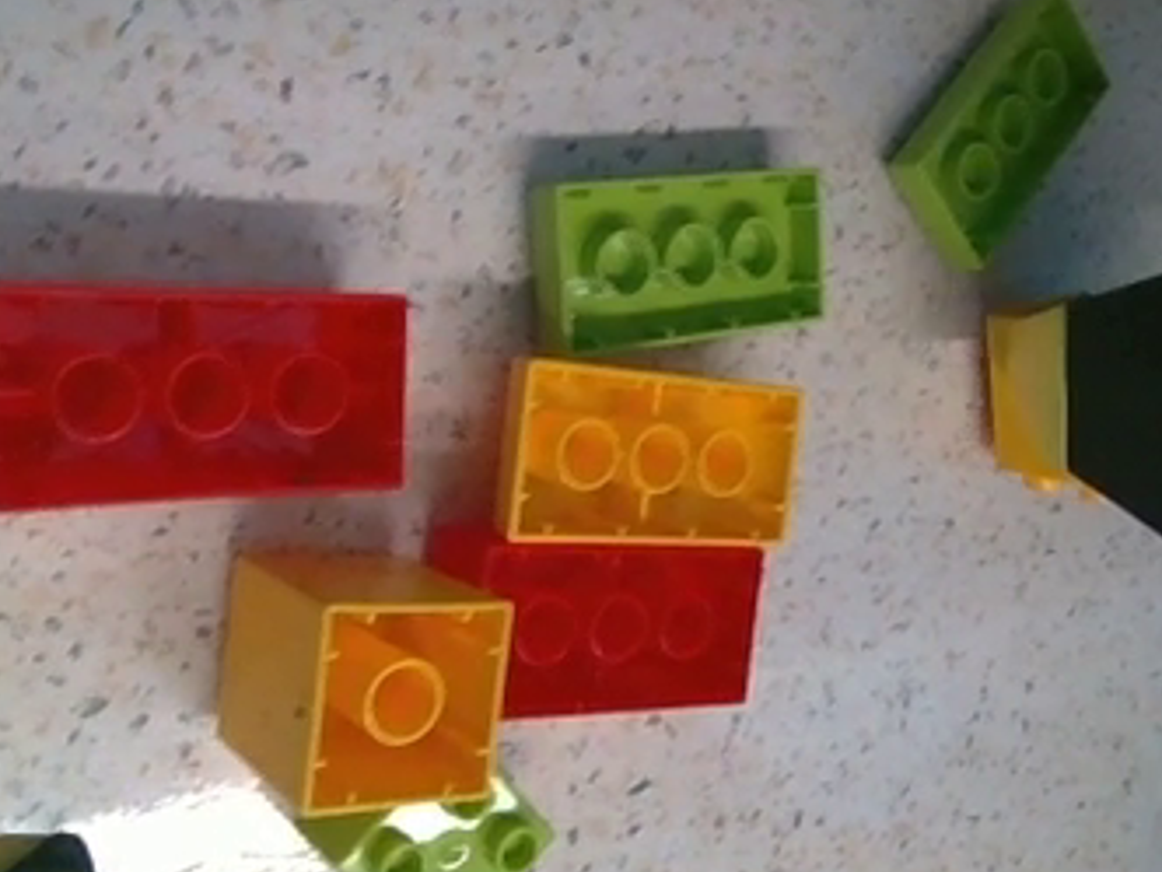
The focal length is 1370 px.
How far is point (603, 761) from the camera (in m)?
0.28
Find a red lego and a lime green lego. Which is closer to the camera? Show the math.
Red lego: at (113, 393), depth: about 19.4 cm
Lime green lego: at (1016, 106), depth: about 31.7 cm
Depths: 19.4 < 31.7
Closer to the camera: red lego
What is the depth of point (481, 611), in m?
0.21
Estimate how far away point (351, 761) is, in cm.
20.1
